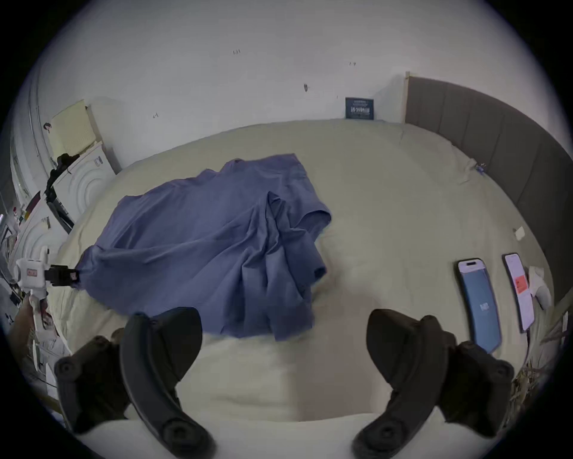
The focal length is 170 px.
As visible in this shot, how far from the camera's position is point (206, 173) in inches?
14.98

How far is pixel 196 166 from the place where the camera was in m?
0.48

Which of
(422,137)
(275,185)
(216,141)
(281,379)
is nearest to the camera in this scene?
(281,379)

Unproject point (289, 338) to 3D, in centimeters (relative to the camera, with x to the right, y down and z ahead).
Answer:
(0.3, 11.5, 15.8)

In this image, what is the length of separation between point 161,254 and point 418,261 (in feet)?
1.36

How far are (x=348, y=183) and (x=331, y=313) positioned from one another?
24.5 centimetres

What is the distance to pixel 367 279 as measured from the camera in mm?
182

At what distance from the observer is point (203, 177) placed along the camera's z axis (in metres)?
0.37

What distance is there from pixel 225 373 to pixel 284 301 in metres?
0.10

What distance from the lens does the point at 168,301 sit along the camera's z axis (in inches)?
8.05

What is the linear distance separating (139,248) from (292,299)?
0.32m

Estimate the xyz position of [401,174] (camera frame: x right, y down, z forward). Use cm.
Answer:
(26.1, -12.6, 31.6)

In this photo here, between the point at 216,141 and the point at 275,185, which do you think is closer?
the point at 275,185

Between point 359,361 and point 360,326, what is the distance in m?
0.04

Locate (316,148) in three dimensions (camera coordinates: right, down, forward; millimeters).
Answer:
(86, -232, 444)

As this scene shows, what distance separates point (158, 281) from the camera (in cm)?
22.7

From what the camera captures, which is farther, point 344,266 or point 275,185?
point 275,185

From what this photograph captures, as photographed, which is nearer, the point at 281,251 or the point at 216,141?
the point at 281,251

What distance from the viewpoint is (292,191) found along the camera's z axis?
0.30m

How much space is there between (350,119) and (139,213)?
100.7cm

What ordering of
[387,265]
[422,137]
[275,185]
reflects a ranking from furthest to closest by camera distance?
[422,137] → [275,185] → [387,265]

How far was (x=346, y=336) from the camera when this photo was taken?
0.14m

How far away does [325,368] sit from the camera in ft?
0.41
